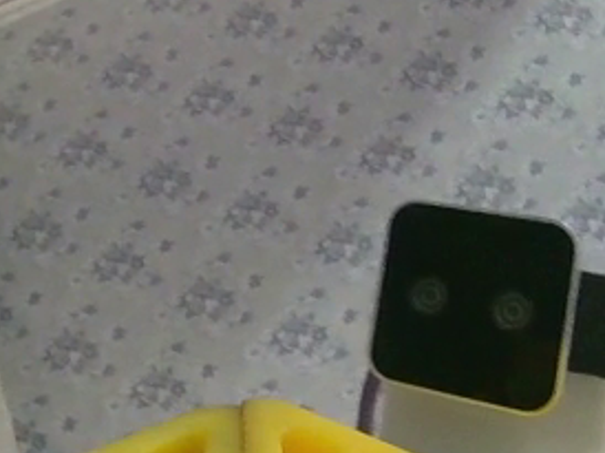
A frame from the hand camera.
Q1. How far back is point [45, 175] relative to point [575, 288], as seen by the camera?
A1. 0.613m

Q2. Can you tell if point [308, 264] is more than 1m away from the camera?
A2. No

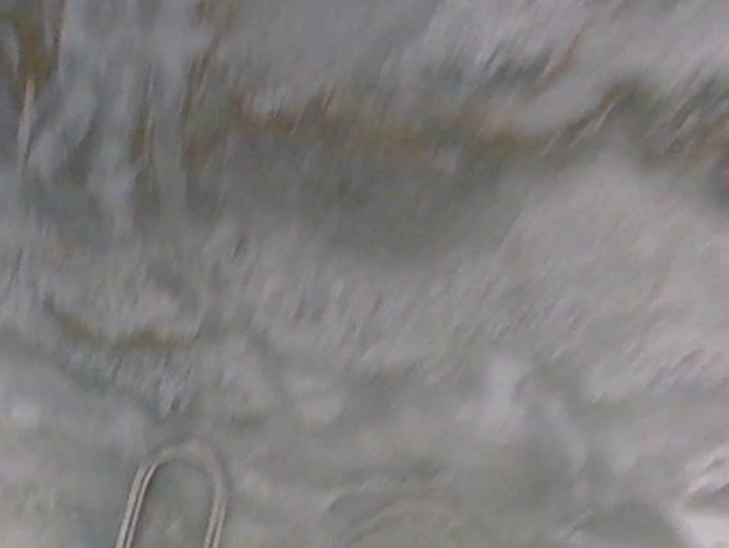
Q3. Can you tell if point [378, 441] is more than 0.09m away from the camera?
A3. Yes

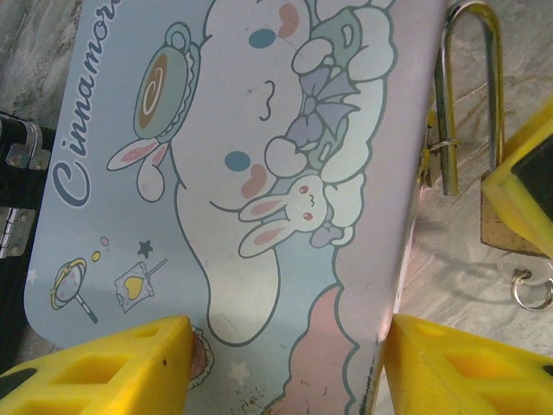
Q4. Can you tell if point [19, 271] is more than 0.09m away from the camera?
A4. Yes

